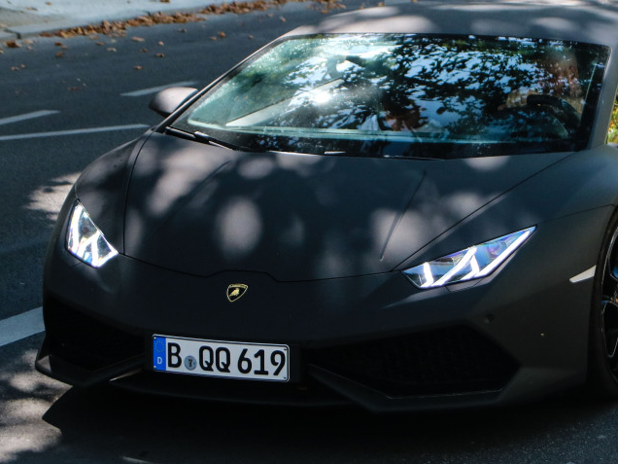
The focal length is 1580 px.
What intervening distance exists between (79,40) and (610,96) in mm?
9899

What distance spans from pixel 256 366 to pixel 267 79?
169cm

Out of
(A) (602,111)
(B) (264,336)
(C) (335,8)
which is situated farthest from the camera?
(C) (335,8)

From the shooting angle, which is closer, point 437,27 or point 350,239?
point 350,239

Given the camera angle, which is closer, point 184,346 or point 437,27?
point 184,346

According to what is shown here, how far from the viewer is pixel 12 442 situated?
5.27 meters

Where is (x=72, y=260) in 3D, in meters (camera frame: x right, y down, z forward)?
(-0.78, 0.09, 5.34)

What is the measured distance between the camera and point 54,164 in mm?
9732

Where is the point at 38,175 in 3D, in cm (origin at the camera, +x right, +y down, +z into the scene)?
(-159, -33, 946)

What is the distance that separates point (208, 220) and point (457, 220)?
827 millimetres

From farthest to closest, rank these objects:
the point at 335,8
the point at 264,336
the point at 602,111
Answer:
the point at 335,8, the point at 602,111, the point at 264,336

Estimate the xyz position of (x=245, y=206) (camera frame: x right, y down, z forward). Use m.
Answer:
(-0.21, -0.08, 5.29)

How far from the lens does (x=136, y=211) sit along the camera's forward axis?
212 inches

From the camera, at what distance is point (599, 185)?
5.34 meters

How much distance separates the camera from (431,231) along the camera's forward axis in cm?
503

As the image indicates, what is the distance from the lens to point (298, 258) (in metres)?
5.03

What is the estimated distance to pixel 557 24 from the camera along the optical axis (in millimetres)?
6266

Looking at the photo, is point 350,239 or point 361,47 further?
point 361,47

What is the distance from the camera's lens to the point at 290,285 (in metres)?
4.96

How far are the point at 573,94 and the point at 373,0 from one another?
39.8ft

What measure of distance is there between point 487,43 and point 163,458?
84.3 inches

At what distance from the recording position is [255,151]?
5.70 meters

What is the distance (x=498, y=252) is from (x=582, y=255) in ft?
1.05
